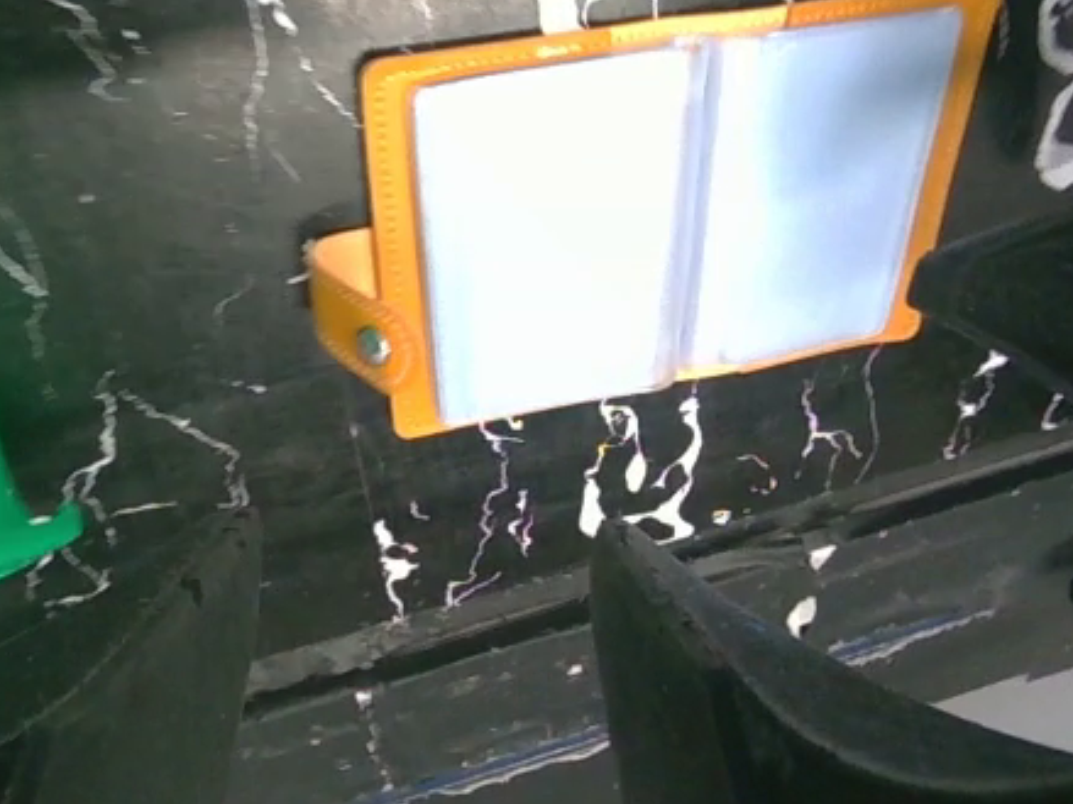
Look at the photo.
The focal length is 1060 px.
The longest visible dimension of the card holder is 172 millimeters.
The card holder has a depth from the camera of 258 millimeters.
